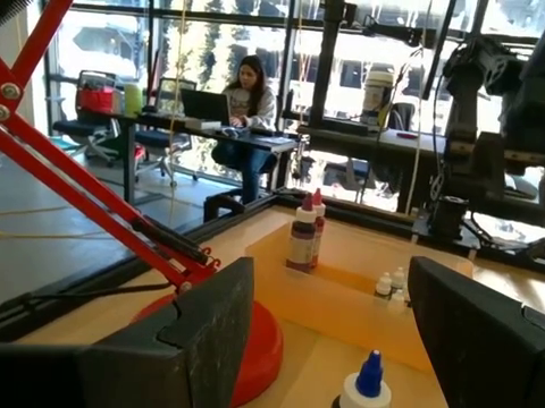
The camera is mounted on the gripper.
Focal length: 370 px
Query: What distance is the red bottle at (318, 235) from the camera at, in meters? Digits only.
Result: 0.523
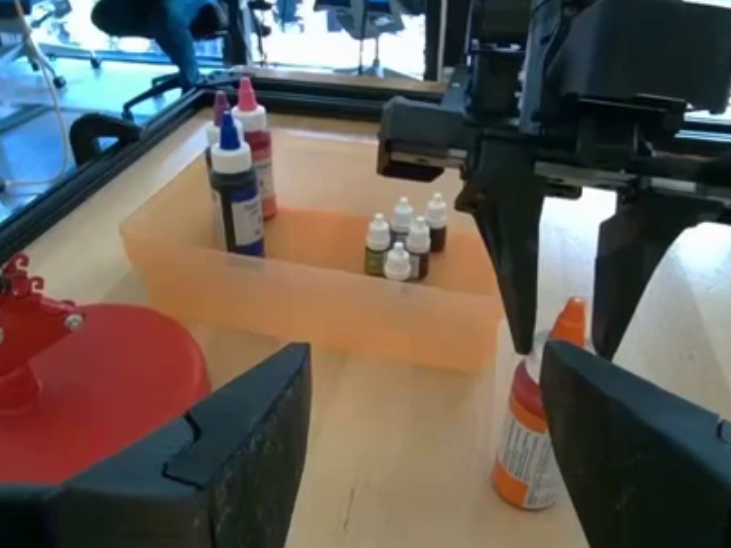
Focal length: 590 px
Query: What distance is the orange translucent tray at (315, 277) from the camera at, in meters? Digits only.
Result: 0.342
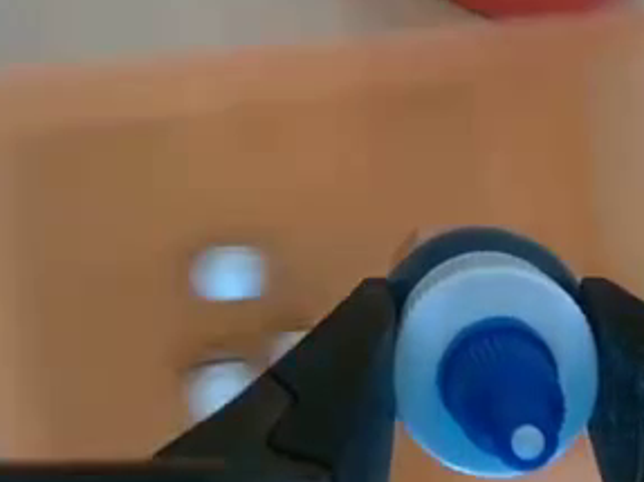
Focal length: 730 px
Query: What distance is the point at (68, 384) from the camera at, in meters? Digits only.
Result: 0.265
